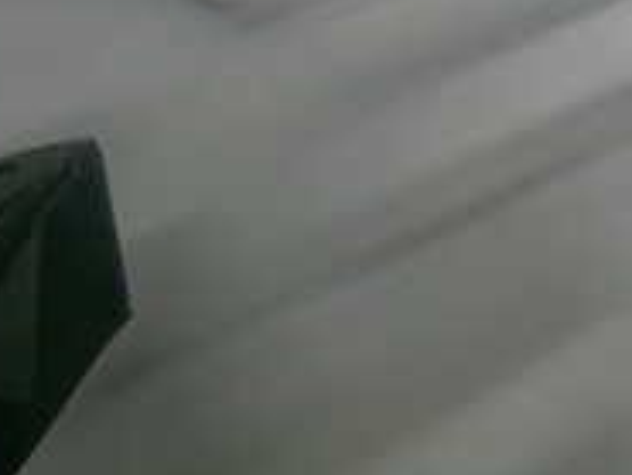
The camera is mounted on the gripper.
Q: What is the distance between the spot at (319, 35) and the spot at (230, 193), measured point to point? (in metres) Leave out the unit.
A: 0.037
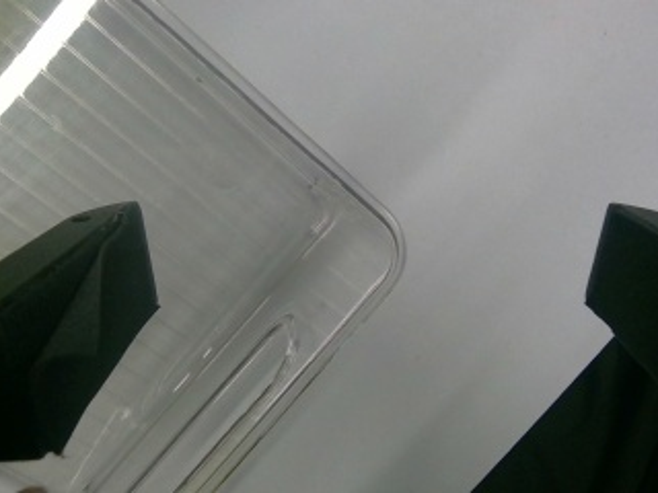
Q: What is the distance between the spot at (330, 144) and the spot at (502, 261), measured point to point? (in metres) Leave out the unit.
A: 0.085
